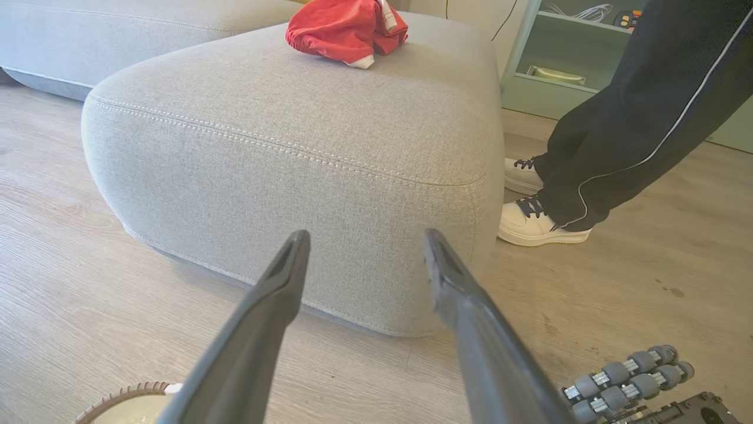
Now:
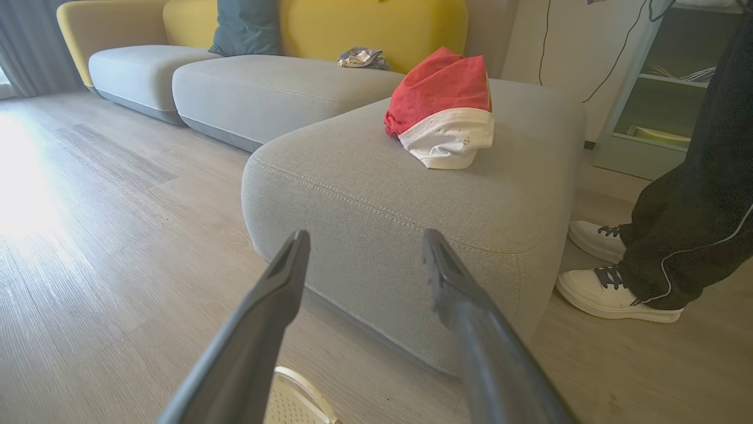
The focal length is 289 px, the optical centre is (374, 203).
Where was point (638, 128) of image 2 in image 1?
[536, 68]
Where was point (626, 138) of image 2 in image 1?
[527, 77]
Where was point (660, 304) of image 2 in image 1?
[577, 226]
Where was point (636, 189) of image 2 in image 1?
[538, 126]
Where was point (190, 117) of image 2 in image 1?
[18, 69]
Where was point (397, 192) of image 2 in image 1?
[311, 121]
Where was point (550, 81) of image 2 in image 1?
[459, 21]
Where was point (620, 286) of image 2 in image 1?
[541, 214]
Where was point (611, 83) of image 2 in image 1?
[514, 23]
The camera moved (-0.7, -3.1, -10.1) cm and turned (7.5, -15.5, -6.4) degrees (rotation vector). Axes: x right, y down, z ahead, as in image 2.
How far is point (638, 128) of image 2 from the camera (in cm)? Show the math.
In image 1: (536, 68)
Lens distortion: too large to triangulate
Estimated depth ≈ 126.6 cm
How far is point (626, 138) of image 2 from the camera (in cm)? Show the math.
In image 1: (527, 77)
Lens distortion: too large to triangulate
Estimated depth ≈ 123.9 cm
